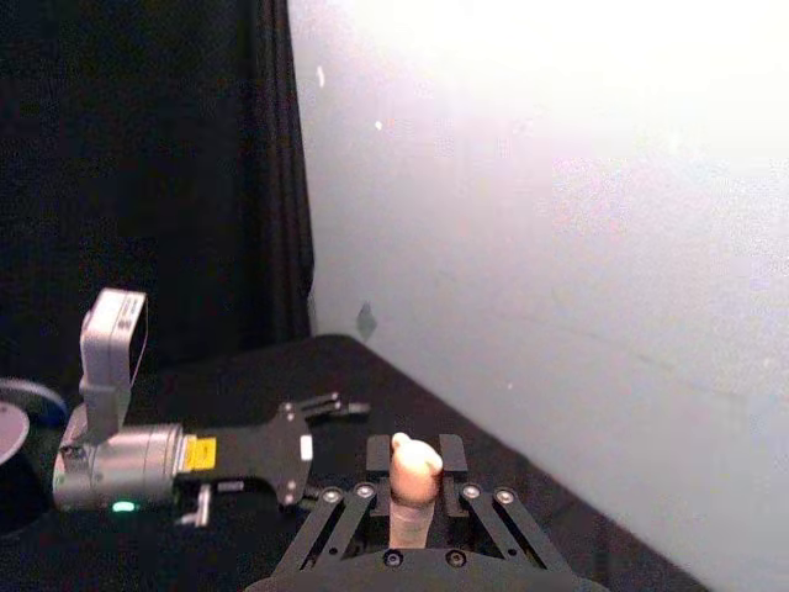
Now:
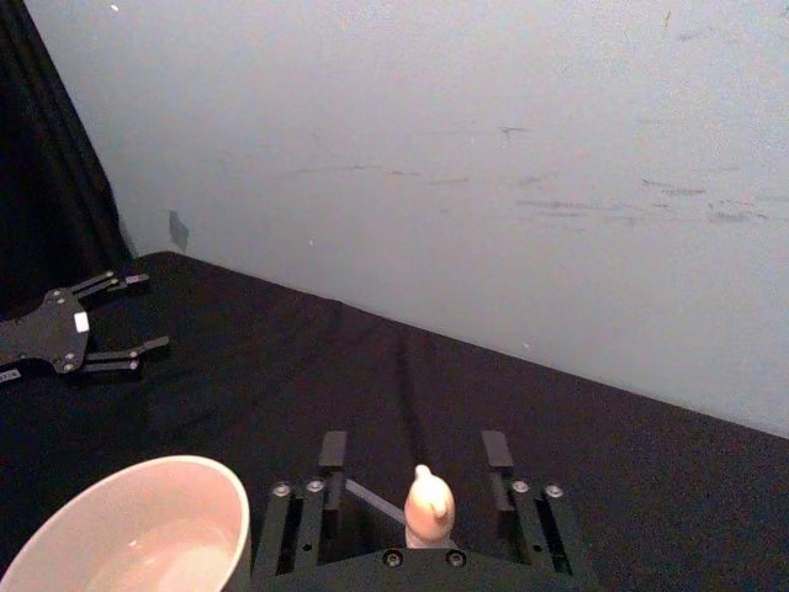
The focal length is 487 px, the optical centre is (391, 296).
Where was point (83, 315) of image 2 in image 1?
[308, 439]
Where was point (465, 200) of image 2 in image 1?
[730, 415]
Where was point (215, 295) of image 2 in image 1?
[392, 404]
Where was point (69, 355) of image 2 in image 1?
[291, 484]
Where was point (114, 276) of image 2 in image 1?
[337, 400]
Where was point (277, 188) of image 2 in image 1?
[489, 322]
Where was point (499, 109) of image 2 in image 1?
out of view
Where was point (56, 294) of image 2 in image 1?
[287, 407]
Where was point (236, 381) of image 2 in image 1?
hidden
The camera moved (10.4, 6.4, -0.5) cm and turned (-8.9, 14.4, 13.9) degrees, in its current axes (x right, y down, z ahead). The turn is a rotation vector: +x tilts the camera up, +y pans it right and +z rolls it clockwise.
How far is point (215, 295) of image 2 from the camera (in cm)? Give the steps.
Same point in image 1: (392, 404)
Lens distortion: small
With the camera's turn undone = (392, 404) rotated by (8.9, -14.4, -13.9) degrees = (287, 340)
Parallax in x = 287 - 215 = 72 px
Pixels from centre = 287 - 391 = -104 px
Depth = (focal length * move right - pixels from centre * move ahead) / parallax = (487 * 10.4 - (-104) * (-0.5)) / 72 = (5064.8 - 52) / 72 = 5012.8 / 72 = 69.6 cm
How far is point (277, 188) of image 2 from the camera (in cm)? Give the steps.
Same point in image 1: (489, 322)
Lens distortion: small
With the camera's turn undone = (489, 322) rotated by (8.9, -14.4, -13.9) degrees = (361, 237)
Parallax in x = 361 - 277 = 84 px
Pixels from centre = 361 - 391 = -30 px
Depth = (focal length * move right - pixels from centre * move ahead) / parallax = (487 * 10.4 - (-30) * (-0.5)) / 84 = (5064.8 - 15) / 84 = 5049.8 / 84 = 60.1 cm
